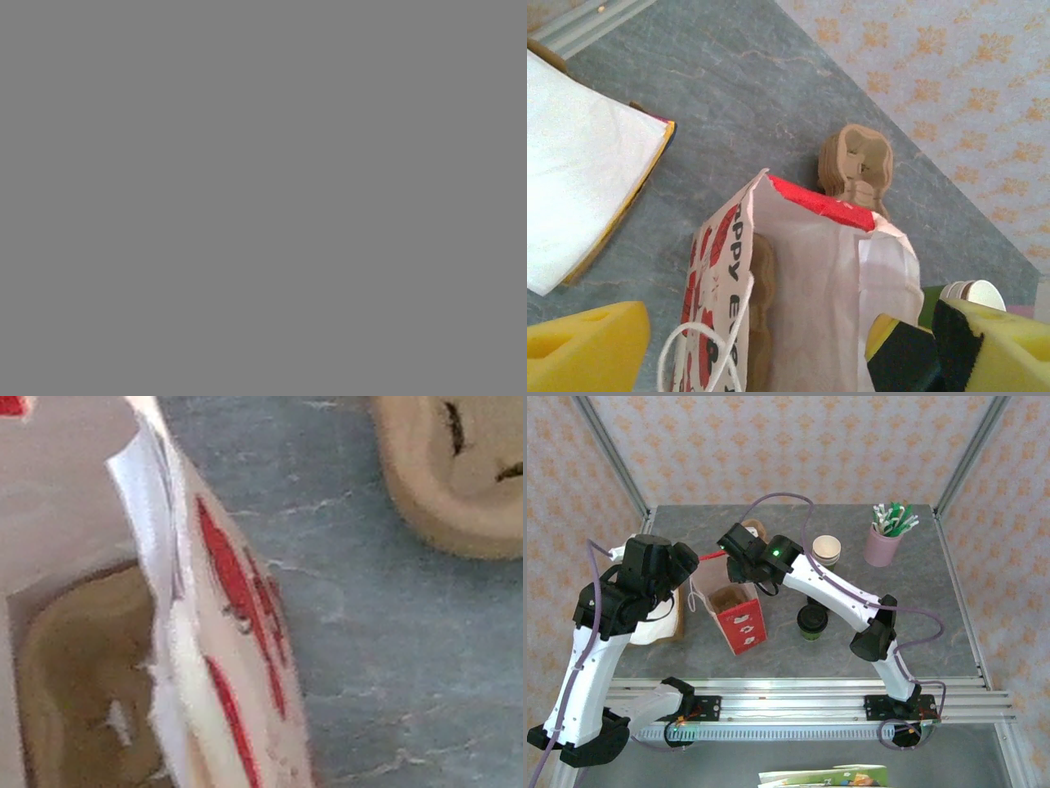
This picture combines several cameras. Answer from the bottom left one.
Depth-wise, which is further back, the surface at (235, 455) or the surface at (68, 736)?
a. the surface at (68, 736) b. the surface at (235, 455)
b.
What's the straight distance from the surface at (462, 491) over to the surface at (114, 585)?
a. 14 mm b. 67 mm c. 144 mm d. 31 mm
c.
Please tell me the depth of the surface at (117, 559) as seen from the camera.
a. 1138 mm b. 589 mm c. 305 mm
c.
What's the length of the vector from the surface at (117, 559) to the surface at (431, 536)?
a. 266 mm b. 125 mm
b.
Say the depth of the surface at (363, 687).
a. 727 mm b. 3511 mm c. 1597 mm d. 331 mm
d.
How far is the surface at (114, 585) from me, looking through this camera?
a. 156 mm b. 1193 mm c. 308 mm d. 606 mm
c.
